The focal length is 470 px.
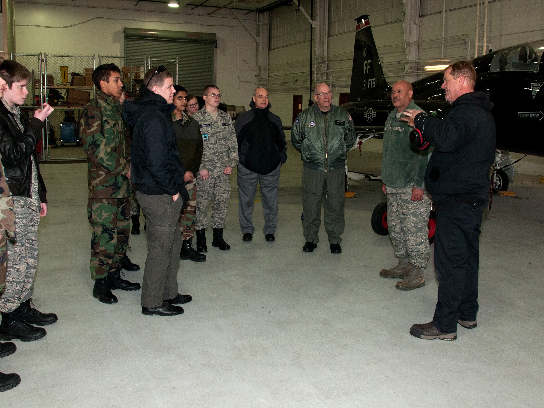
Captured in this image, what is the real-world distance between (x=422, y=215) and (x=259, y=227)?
2688mm

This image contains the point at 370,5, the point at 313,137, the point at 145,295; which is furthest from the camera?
the point at 370,5

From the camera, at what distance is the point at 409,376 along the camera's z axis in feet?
8.64

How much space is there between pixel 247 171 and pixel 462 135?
9.32 ft

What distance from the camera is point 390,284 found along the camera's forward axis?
4178 millimetres

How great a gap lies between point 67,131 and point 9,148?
17.1 m

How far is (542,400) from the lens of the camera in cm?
244

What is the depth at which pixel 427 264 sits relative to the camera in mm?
4811

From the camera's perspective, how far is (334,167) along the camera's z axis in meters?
4.97

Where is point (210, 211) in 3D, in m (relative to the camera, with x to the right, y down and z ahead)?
(-0.93, 0.11, 7.12)

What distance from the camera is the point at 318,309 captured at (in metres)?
3.58

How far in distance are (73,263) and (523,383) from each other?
388 centimetres

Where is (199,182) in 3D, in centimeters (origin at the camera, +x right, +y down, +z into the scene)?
(-76, -23, 496)

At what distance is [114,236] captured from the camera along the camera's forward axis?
3.67 metres

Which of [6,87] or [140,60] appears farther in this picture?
[140,60]

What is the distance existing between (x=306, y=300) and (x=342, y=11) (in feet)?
58.5

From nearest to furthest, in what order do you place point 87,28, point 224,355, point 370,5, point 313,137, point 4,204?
point 4,204 → point 224,355 → point 313,137 → point 370,5 → point 87,28

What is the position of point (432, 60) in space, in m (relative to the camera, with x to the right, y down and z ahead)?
(4.86, -4.35, 14.51)

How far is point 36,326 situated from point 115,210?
39.0 inches

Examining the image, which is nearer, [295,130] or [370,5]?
[295,130]

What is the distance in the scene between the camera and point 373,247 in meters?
5.37

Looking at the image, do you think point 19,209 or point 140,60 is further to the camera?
point 140,60

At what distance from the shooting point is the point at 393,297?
12.7 ft
